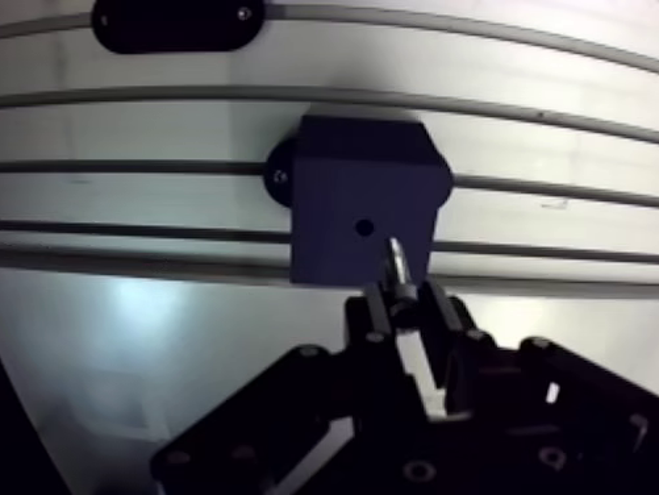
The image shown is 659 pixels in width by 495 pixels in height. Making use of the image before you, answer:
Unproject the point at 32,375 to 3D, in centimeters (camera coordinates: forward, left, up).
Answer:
(40.8, 28.1, -12.2)

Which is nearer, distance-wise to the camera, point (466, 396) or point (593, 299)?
point (466, 396)

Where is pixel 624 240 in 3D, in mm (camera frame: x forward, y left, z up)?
(341, -227, 6)

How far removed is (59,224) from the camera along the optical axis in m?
0.341

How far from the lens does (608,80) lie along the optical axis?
27.8 cm

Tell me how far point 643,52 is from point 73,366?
1.676 ft

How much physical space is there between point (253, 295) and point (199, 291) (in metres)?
0.039

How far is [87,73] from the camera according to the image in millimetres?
279

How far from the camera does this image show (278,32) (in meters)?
0.271

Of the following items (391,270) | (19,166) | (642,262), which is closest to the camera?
(391,270)

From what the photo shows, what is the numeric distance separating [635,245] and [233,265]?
30.9cm

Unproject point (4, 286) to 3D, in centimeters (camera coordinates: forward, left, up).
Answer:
(35.3, 26.7, -3.2)

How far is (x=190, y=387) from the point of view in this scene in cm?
40.9

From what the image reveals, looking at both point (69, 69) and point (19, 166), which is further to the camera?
point (19, 166)

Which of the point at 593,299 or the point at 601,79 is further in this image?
the point at 593,299

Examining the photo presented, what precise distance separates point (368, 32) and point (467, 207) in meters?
0.133

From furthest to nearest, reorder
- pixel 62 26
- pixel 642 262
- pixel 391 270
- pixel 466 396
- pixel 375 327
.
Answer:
pixel 642 262 > pixel 62 26 > pixel 391 270 > pixel 375 327 > pixel 466 396

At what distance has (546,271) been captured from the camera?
14.09 inches

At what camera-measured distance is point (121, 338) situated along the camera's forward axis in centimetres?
38.0

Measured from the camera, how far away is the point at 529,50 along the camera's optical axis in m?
0.272

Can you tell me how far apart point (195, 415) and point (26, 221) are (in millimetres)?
224

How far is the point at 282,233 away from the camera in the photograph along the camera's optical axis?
0.347m

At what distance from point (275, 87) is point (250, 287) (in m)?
0.140
